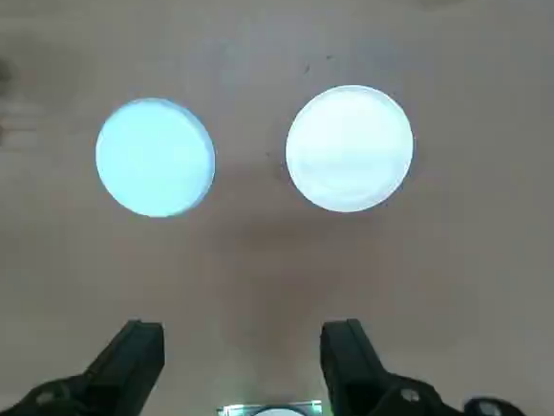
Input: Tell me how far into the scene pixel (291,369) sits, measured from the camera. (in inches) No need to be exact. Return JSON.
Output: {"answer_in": 26}
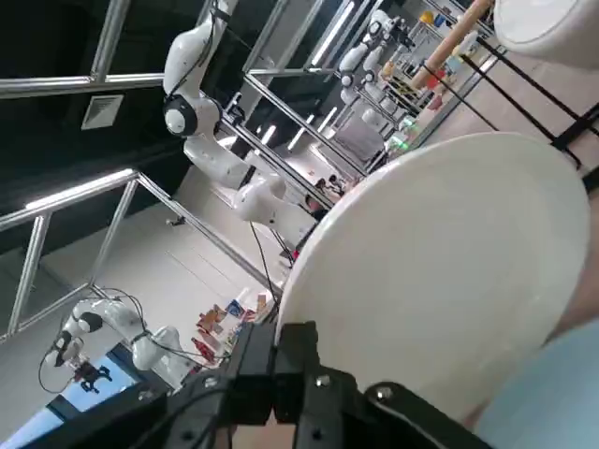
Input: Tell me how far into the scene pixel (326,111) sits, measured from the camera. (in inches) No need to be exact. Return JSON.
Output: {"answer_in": 278}
